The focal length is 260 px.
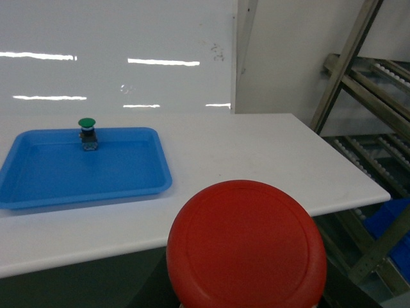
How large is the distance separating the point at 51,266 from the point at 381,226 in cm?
128.2

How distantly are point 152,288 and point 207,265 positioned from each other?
1.5 cm

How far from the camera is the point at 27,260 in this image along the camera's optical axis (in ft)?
1.326

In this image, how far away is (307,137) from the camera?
90.9 cm

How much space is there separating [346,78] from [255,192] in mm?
1383

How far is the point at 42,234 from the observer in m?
0.441

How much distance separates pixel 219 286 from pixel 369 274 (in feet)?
4.838

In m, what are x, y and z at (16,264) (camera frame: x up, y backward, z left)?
(-0.163, -0.397, 0.301)

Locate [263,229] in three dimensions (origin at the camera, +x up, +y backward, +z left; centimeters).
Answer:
(-1.8, -6.6, -1.3)

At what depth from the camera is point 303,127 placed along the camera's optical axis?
0.967 m

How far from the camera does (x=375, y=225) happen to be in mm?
1192

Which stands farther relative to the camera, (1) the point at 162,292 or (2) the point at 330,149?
(2) the point at 330,149

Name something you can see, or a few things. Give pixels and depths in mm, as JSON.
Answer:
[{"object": "metal rack", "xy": [368, 96], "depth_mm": 1149}]

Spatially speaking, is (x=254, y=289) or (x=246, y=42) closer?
(x=254, y=289)

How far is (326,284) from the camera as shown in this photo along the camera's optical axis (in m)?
0.065

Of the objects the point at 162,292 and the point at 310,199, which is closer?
the point at 162,292

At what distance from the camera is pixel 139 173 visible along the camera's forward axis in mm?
601

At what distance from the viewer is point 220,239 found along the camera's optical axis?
6.7 centimetres
